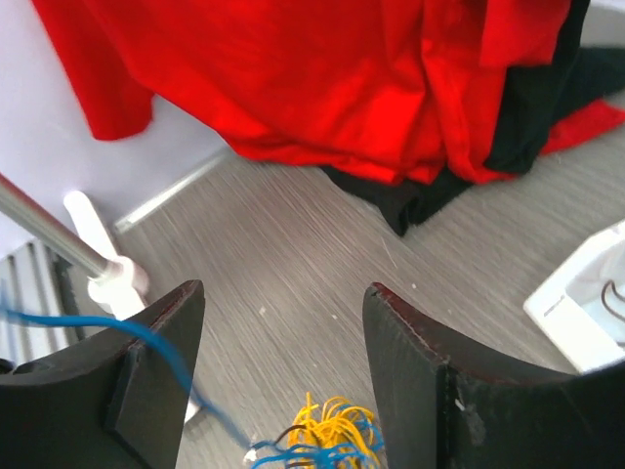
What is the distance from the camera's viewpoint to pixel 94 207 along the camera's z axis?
53.7 cm

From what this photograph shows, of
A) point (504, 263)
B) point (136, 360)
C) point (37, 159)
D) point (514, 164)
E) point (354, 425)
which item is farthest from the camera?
point (37, 159)

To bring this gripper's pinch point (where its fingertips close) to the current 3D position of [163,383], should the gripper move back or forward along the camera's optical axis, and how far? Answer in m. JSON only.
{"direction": "back", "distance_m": 0.049}

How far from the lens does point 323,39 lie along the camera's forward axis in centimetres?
36.1

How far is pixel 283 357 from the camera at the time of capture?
0.36 m

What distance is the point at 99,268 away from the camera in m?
0.41

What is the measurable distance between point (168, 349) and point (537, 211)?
365 mm

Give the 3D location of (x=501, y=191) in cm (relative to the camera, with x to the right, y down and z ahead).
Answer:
(17.5, -3.9, 40.2)

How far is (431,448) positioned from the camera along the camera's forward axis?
8.0cm

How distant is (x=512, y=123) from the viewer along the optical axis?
363 mm

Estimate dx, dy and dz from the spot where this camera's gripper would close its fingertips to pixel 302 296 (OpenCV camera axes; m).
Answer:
(0.002, 0.038, 0.243)

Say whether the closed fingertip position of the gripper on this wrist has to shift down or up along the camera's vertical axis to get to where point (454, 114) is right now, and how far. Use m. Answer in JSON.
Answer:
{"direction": "up", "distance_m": 0.118}

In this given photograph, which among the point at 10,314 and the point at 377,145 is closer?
the point at 377,145

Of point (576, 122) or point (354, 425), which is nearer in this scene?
point (354, 425)

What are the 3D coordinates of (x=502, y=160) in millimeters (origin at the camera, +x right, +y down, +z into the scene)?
(167, -65, 381)

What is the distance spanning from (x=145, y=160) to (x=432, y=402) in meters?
0.57

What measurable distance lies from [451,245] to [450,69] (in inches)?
5.79

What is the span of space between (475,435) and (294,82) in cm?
38.7

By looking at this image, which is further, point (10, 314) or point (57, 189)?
point (57, 189)

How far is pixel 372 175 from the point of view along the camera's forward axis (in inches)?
16.51

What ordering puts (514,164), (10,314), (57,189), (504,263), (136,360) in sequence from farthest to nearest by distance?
(57,189)
(10,314)
(514,164)
(504,263)
(136,360)

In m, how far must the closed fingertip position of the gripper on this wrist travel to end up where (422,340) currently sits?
0.07

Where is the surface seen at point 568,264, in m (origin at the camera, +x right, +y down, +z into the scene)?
(0.165, 0.019, 0.281)

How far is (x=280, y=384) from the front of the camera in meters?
0.35

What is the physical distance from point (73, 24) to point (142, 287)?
272 mm

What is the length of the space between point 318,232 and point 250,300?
0.10 metres

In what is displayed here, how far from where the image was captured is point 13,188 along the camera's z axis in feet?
1.07
